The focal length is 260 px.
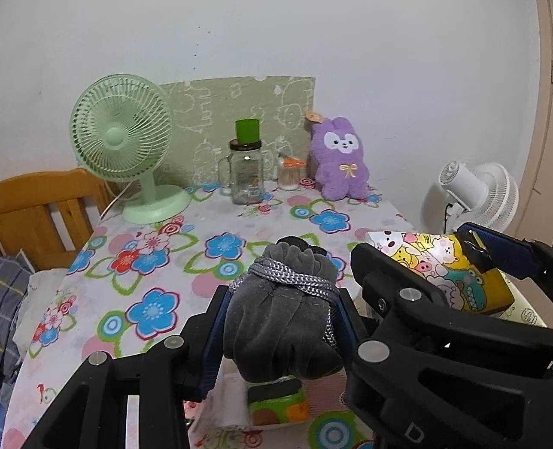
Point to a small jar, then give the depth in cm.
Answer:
[290, 174], 63.7 cm

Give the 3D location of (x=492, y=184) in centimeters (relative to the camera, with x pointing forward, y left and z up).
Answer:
(60.6, -66.2, 12.5)

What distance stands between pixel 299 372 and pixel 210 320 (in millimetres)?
39

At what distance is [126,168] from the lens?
1.423ft

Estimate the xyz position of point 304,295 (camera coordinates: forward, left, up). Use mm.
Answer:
(96, -10, -26)

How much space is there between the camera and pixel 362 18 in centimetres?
51.4

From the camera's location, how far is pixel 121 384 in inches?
2.29

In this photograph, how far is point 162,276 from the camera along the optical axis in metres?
0.393

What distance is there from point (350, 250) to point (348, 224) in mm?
85

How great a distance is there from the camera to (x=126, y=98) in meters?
0.363

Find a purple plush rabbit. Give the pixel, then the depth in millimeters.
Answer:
(340,159), 593 millimeters

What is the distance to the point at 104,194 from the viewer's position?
61.9 cm

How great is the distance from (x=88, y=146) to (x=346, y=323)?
512 millimetres

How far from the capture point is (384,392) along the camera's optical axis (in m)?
0.046

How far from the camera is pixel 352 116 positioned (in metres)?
0.662

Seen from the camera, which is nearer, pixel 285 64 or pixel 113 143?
pixel 113 143

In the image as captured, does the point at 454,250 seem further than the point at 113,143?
No

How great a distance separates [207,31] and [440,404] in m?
0.707

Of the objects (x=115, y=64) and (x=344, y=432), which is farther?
(x=115, y=64)

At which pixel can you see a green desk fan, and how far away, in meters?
(123, 144), 0.398 meters

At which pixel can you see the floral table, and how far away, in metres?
(192, 277), 0.394 metres
